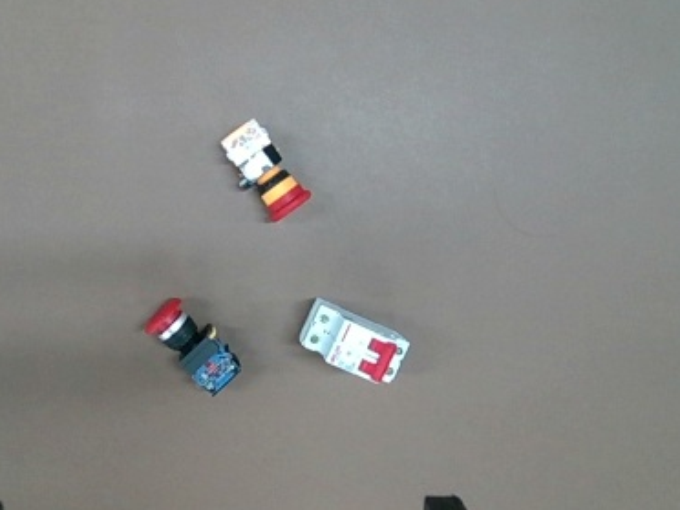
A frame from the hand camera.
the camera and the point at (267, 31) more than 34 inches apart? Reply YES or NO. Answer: NO
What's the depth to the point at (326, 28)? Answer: 22.0 inches
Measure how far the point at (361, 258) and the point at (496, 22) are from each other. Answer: 8.5 inches
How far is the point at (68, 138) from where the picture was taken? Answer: 21.3 inches
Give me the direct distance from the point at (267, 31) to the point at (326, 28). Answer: 1.8 inches
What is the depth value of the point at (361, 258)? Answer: 23.1 inches
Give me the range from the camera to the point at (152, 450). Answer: 22.9 inches
